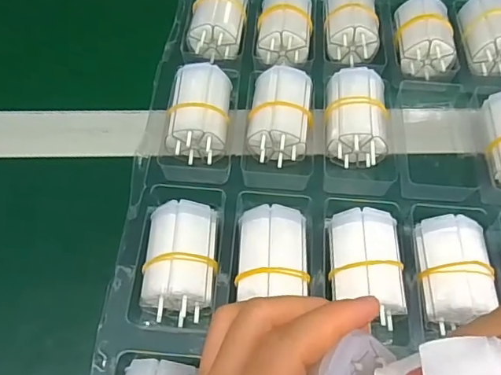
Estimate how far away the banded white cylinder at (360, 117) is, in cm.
32.3
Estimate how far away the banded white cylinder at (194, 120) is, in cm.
32.1
